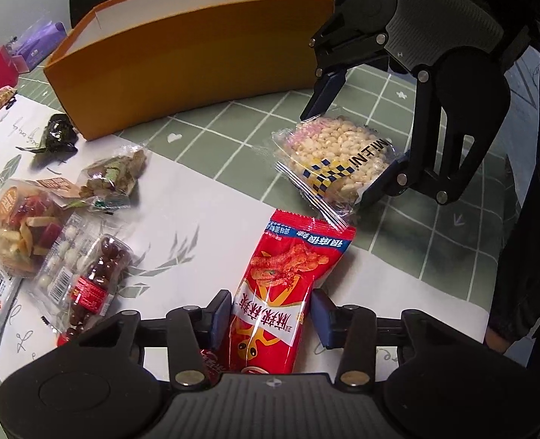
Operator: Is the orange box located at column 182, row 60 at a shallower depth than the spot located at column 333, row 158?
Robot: no
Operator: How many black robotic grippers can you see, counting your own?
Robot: There are two black grippers in view.
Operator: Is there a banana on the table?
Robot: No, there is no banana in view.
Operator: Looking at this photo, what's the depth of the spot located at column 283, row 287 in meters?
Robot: roughly 0.15 meters
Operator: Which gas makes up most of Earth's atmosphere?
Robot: Nitrogen
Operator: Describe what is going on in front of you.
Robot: My black gripper is around a shiny red packet on a pale surface with a green grid-patterned area. Another black robotic gripper is at a clear packet of pale, rounded pieces. More wrapped items lie to the left, and an orange-brown box stands at the back.
